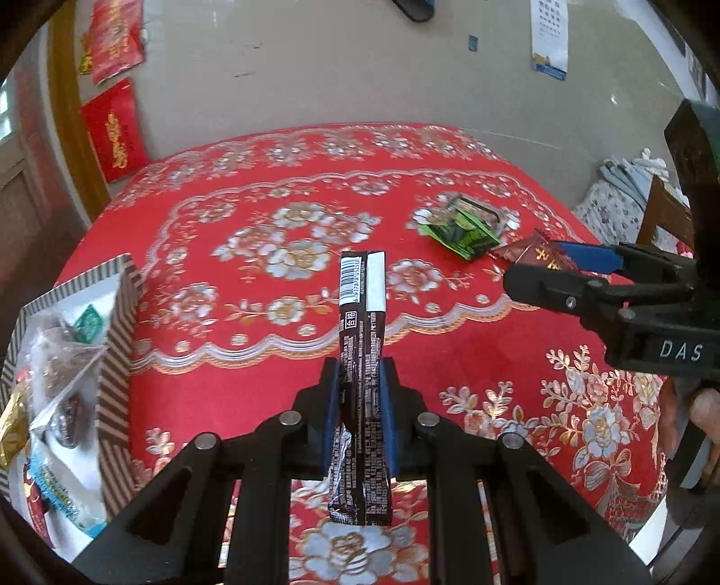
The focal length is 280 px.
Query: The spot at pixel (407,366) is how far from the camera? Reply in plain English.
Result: The range from the camera to the spot at pixel (407,366) is 7.2 inches.
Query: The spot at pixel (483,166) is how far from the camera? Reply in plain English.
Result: The range from the camera to the spot at pixel (483,166) is 16.8 inches.
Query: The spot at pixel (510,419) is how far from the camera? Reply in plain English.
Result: The range from the camera to the spot at pixel (510,419) is 6.0 inches.
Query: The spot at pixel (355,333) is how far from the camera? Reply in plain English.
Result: The range from the camera to the spot at pixel (355,333) is 5.1 inches.
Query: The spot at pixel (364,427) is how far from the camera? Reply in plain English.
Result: The range from the camera to the spot at pixel (364,427) is 4.1 inches.
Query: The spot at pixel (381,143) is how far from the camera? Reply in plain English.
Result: The range from the camera to the spot at pixel (381,143) is 18.4 inches.
